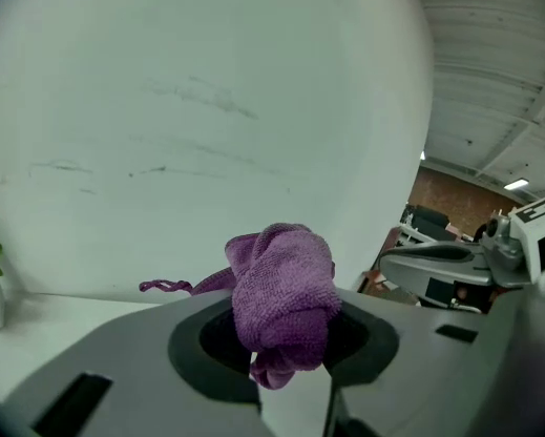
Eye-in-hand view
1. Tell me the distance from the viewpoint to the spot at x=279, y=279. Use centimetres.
Its depth is about 7.4 cm.
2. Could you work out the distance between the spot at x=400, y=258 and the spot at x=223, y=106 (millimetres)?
Straight line: 243 mm.
